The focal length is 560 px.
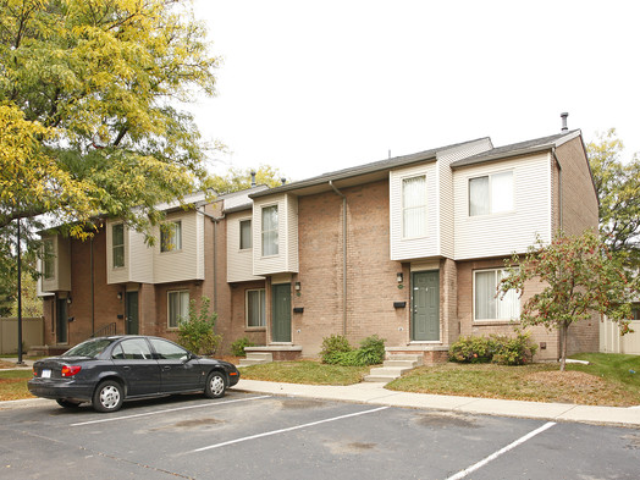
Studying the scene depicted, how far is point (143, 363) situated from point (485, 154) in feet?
38.7

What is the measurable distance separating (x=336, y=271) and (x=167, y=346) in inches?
317

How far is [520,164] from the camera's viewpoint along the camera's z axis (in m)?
15.9

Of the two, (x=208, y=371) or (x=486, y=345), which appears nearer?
(x=208, y=371)

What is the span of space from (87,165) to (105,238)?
11.7 meters

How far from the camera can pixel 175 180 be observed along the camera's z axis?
1531 centimetres

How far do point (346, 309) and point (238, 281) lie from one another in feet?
19.7

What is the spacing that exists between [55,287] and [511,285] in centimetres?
2299

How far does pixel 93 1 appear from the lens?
1407 cm

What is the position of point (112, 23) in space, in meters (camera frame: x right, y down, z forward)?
(-5.51, -5.75, 14.86)

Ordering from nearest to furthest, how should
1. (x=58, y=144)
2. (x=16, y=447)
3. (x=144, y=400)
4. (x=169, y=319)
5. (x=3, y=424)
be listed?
(x=16, y=447)
(x=3, y=424)
(x=144, y=400)
(x=58, y=144)
(x=169, y=319)

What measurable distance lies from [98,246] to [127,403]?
16.1 meters

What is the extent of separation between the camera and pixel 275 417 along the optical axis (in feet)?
33.0

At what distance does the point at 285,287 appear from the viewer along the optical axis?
20652mm

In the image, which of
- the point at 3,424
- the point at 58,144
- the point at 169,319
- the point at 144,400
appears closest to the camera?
the point at 3,424

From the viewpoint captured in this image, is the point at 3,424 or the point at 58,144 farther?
the point at 58,144

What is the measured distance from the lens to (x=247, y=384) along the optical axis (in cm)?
1459

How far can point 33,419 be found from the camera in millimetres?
10248

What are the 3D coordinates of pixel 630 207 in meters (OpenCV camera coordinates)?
(18.82, -1.99, 33.97)

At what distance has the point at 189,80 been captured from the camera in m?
17.2

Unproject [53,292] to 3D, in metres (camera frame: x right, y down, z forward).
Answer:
(-13.58, 2.67, 28.44)

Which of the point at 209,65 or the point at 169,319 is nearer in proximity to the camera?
the point at 209,65

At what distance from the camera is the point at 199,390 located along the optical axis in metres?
12.4
